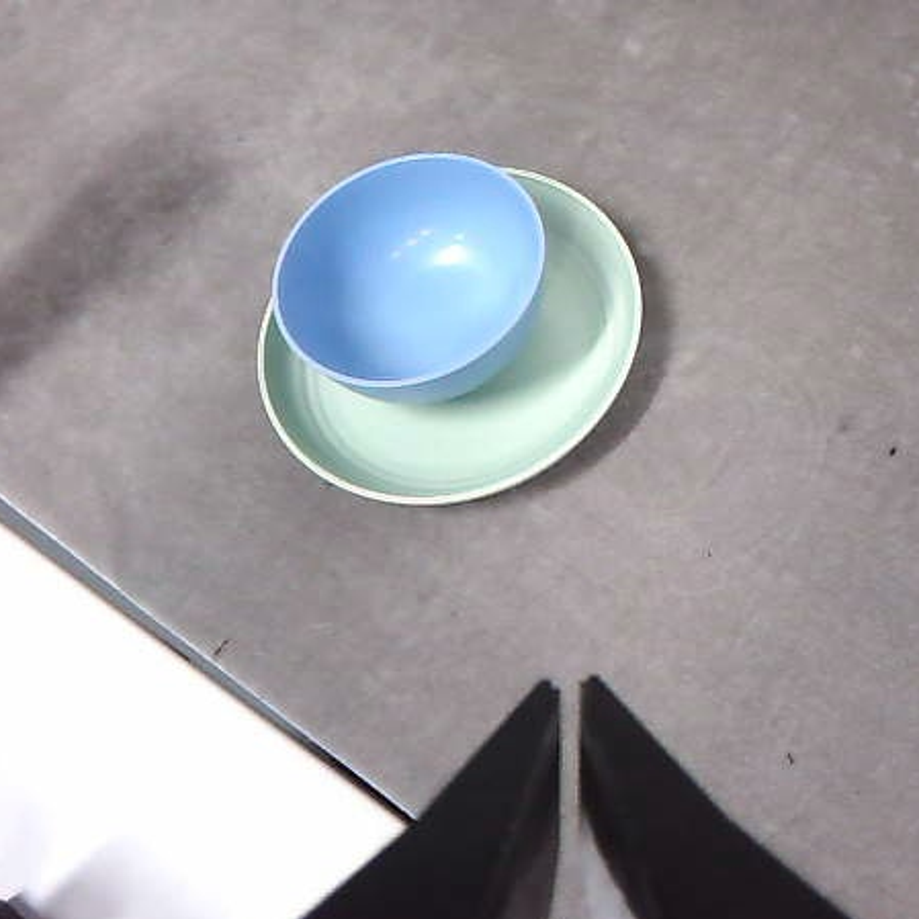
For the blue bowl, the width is 0.129 m.
